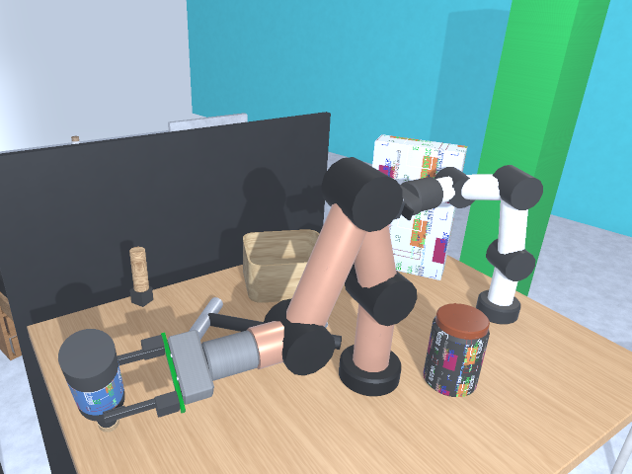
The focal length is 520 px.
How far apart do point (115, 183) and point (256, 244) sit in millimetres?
395

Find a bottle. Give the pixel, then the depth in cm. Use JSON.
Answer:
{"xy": [93, 374], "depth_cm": 55.0}

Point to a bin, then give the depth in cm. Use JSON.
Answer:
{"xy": [276, 252], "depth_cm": 119.1}

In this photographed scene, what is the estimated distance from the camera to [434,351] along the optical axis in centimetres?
83.7

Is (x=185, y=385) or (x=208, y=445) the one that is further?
(x=208, y=445)

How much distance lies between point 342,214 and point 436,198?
327 mm

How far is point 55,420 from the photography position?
1403 millimetres

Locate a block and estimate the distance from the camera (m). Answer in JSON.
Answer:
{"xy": [141, 297], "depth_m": 1.015}

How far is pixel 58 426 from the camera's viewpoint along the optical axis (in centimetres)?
141.7

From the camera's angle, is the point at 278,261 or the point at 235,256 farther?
the point at 235,256

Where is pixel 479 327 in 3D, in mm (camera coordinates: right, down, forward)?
(250, 138, 808)

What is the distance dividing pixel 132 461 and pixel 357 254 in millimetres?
424

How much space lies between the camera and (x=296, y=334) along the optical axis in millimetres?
711

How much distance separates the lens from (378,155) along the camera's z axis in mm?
1120

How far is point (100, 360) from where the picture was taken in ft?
1.839

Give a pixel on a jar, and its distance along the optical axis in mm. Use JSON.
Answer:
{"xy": [456, 350], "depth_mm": 808}

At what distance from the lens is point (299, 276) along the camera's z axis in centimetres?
105.7

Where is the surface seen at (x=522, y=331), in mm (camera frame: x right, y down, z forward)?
(402, 184, 1031)

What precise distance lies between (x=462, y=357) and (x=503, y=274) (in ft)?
0.870

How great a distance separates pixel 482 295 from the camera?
107.4 cm
